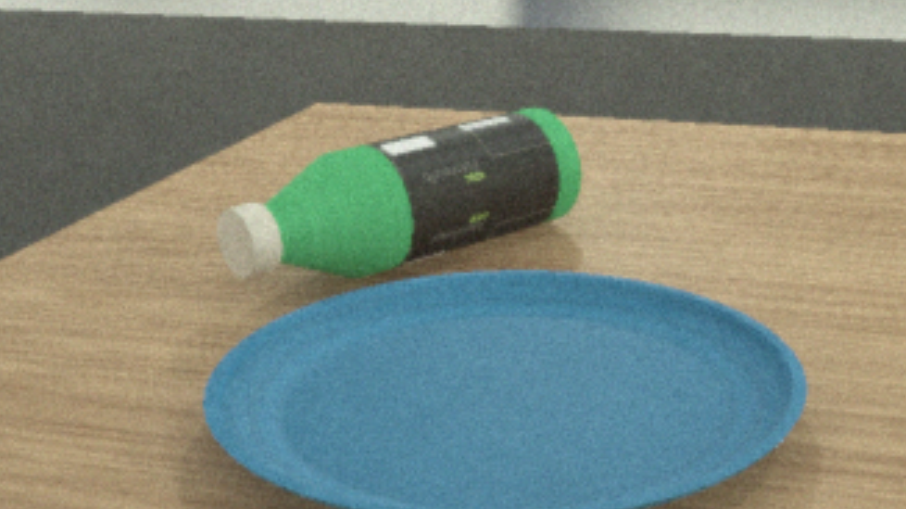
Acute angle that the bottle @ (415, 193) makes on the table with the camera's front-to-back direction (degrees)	51
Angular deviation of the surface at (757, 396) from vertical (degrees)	67
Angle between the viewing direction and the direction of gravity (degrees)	71
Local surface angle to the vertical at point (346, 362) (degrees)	88
